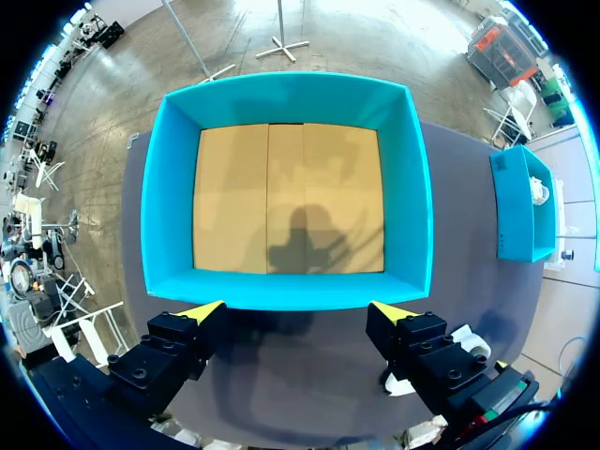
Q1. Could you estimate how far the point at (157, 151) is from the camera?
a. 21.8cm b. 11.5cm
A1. a

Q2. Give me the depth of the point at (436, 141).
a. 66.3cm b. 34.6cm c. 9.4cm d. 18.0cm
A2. b

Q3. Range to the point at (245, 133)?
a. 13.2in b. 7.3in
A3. a

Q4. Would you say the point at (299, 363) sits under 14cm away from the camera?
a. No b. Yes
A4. a

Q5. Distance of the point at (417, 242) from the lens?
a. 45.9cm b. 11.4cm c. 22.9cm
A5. c

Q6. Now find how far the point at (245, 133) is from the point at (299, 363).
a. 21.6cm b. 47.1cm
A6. b

